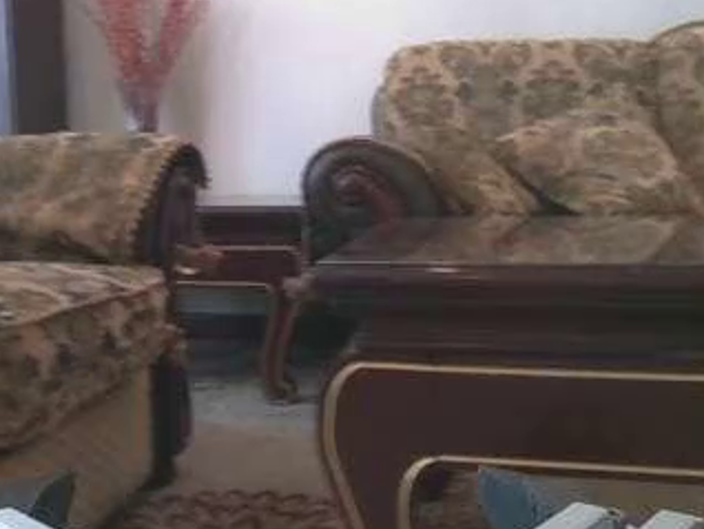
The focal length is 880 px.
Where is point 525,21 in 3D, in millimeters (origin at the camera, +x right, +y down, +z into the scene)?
(538, -766, 2863)

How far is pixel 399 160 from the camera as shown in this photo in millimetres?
2055

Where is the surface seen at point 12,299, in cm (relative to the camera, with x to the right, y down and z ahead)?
(-42.1, 4.4, 104.1)

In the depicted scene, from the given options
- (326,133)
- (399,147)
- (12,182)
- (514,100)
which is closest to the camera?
(12,182)

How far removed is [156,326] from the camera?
1.369 metres

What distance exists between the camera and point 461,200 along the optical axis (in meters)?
2.124

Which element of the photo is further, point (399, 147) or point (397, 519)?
point (399, 147)

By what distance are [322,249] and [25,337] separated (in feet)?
3.863

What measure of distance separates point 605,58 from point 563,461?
192.6 centimetres

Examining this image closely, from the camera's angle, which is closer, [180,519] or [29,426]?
[29,426]

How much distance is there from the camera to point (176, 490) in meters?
1.624

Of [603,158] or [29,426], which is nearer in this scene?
[29,426]

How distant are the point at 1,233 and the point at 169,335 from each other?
1.174ft

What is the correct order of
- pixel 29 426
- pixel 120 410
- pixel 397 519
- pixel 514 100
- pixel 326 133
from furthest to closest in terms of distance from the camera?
pixel 326 133
pixel 514 100
pixel 120 410
pixel 29 426
pixel 397 519

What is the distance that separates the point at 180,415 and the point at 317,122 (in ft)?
5.057

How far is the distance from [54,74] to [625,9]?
1.878 meters

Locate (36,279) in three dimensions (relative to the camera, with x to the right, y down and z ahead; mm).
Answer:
(-436, 21, 1166)

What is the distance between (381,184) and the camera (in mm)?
2045

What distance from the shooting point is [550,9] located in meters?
2.853

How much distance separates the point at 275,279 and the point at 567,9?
1373mm

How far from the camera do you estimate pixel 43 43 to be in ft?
9.451

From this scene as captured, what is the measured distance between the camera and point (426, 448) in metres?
0.893

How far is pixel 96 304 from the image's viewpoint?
1.161m
